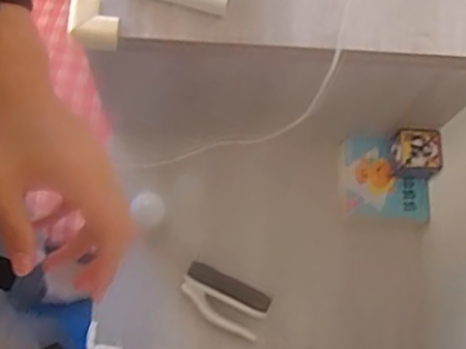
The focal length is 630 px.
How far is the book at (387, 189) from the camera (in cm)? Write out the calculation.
Edge pixels: (339, 181), (428, 182)
Physical size ≈ 13.2 cm
Size in pixels = √((428 − 339)² + (182 − 181)²) = 89 px
Depth = focal length × physical size ÷ size in pixels = 630 × 13.2 ÷ 89 = 93.4 cm
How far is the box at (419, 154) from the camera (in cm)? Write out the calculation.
Edge pixels: (390, 154), (442, 154)
Physical size ≈ 7.7 cm
Size in pixels = 442 − 390 = 52 px
Depth = focal length × physical size ÷ size in pixels = 630 × 7.7 ÷ 52 = 93.3 cm
